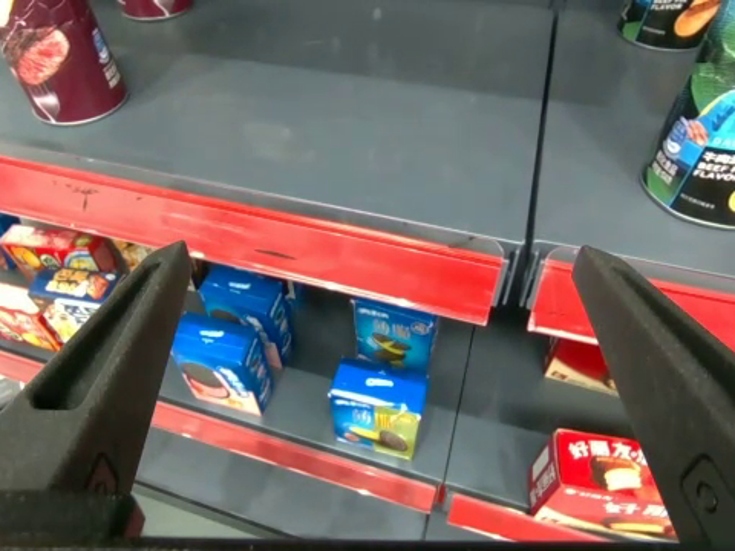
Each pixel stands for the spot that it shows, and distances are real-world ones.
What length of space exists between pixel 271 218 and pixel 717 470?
9.70 inches

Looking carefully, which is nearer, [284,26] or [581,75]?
[581,75]

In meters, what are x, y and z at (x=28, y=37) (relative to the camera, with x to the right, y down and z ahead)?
(-0.209, -0.147, 0.299)

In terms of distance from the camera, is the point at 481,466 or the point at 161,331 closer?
the point at 161,331

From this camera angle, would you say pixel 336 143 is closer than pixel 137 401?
No

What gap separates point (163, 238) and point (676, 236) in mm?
297

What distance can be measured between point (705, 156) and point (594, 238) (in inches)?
2.42

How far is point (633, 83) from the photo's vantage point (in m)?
0.358

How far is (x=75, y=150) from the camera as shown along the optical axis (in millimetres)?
328

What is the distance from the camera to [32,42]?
11.85 inches

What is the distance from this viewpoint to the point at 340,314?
758 mm

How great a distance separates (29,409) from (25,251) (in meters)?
0.809

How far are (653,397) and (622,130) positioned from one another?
281 mm

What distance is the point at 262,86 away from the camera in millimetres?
374

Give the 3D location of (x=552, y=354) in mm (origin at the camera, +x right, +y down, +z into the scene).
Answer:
(242, 104, 666)

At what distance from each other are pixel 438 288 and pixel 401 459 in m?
0.413

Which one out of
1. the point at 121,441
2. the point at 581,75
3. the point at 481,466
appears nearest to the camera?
the point at 121,441

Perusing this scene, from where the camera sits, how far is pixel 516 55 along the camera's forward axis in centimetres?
39.0

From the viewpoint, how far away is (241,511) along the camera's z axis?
80.5 cm

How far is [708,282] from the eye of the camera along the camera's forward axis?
0.248 meters

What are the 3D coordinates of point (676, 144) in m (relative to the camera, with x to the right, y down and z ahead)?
(0.157, -0.067, 0.258)

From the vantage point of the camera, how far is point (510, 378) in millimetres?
689

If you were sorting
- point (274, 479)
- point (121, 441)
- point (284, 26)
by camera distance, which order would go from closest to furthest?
point (121, 441) < point (284, 26) < point (274, 479)
